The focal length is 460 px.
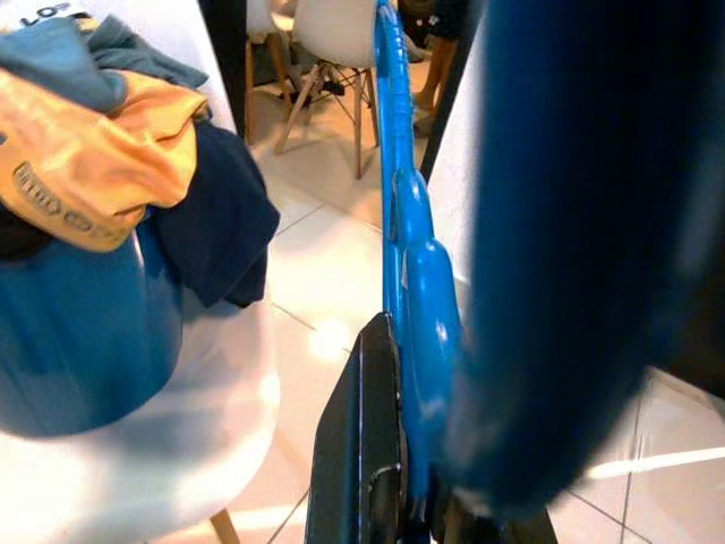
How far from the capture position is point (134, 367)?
47.1 centimetres

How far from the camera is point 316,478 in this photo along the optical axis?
0.218 feet

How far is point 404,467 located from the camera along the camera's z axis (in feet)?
0.22

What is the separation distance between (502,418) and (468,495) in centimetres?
1.4

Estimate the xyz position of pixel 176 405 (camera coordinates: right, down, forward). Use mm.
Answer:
(-222, 164, 524)

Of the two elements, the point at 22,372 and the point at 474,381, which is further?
the point at 22,372

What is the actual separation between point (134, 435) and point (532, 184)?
543mm

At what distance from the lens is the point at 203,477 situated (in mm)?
468

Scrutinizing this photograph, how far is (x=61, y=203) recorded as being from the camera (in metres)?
0.25

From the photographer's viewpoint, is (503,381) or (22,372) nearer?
(503,381)

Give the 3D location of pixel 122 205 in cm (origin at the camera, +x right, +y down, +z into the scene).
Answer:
(-14.9, -3.7, 27.5)

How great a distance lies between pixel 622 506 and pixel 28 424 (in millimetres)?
1078

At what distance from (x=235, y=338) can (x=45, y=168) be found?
383 millimetres

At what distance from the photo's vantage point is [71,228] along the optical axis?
25.9 centimetres

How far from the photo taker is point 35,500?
42.4 centimetres

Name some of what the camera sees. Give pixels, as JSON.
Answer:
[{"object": "blue wire", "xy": [411, 282]}]

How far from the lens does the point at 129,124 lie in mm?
313

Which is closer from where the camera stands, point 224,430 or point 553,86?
point 553,86
